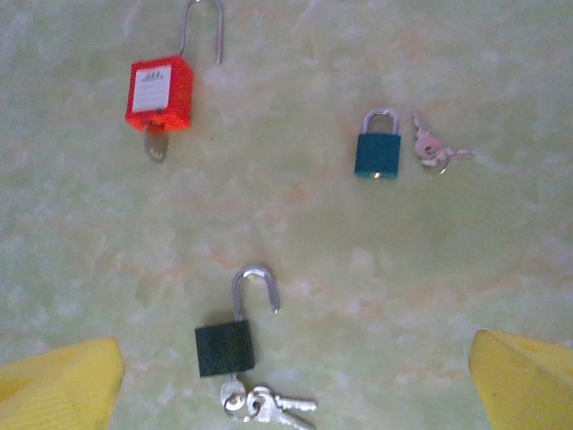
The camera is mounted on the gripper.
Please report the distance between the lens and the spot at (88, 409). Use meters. Maybe 0.077m.
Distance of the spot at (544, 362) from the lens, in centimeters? Roughly 6.9cm.
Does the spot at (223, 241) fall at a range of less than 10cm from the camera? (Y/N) N
